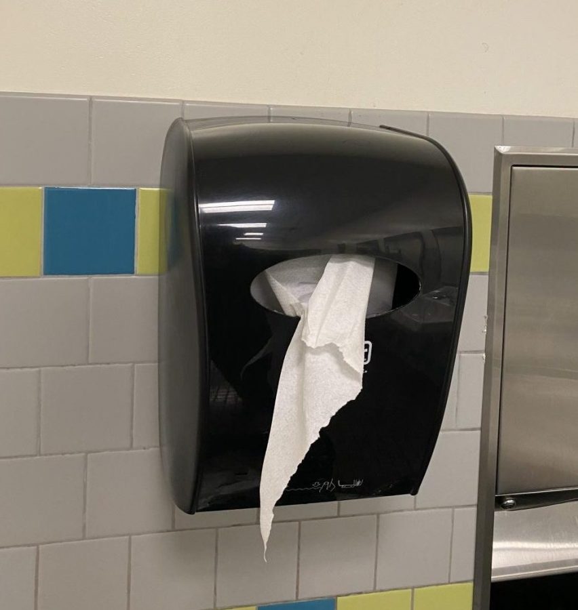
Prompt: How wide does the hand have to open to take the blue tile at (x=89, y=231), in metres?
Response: 0.11 m

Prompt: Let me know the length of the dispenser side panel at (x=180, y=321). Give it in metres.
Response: 0.41 m

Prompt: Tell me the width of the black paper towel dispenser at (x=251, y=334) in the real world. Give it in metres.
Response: 0.31 m

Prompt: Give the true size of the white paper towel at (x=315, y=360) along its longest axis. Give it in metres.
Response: 0.31 m

